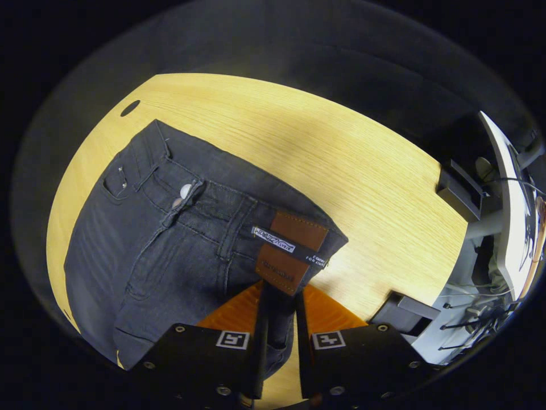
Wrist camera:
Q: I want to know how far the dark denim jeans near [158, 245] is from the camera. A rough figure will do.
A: about 15cm
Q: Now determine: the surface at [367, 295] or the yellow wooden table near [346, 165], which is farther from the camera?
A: the yellow wooden table near [346, 165]
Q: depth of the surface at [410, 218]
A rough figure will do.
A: about 14cm
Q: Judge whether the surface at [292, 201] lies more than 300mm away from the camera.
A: no
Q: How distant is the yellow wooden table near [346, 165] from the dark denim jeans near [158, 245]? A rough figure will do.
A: about 20cm
